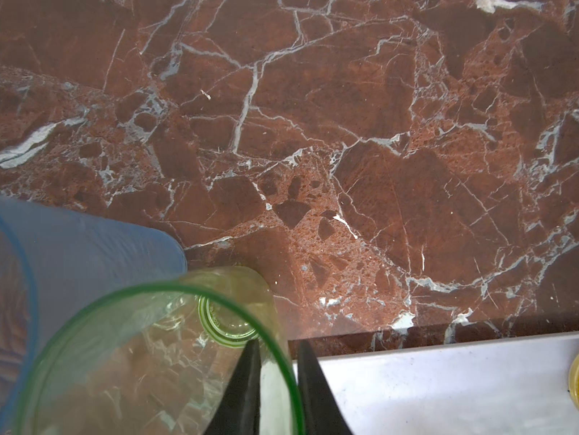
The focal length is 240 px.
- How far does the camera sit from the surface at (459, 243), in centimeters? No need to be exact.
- 22 cm, roughly.
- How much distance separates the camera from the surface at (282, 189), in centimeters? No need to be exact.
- It's about 22 cm away.
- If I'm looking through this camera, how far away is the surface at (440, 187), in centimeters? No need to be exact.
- About 22 cm.
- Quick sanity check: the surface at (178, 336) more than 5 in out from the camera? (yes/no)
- yes
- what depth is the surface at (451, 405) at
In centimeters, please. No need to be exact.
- 21 cm from the camera.
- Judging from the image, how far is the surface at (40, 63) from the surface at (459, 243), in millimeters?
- Best guess: 410 mm.
